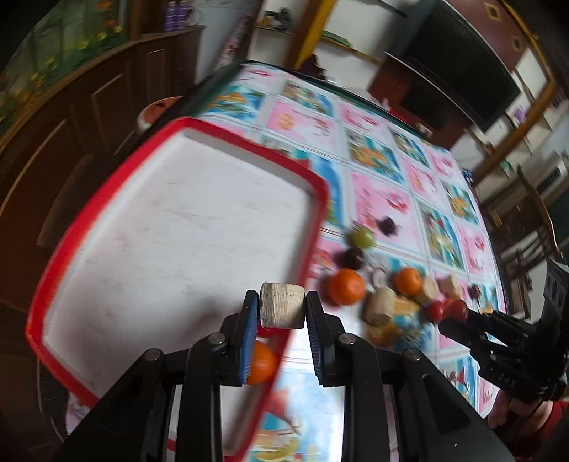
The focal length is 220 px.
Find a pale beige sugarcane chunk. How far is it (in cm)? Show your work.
Location: (282, 308)
Endpoints: (282, 283), (282, 329)
Apparent size = 329 - 283 = 46 px
Real size ≈ 2.4 cm
Depth = focal length · real size / apparent size = 220 · 2.4 / 46 = 11.5 cm
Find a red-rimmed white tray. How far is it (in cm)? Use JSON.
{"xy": [171, 227], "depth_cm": 18.3}
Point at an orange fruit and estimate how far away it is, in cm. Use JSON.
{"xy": [261, 363], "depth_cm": 13.2}
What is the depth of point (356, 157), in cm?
34.5
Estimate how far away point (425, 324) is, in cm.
22.8
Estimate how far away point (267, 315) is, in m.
0.103
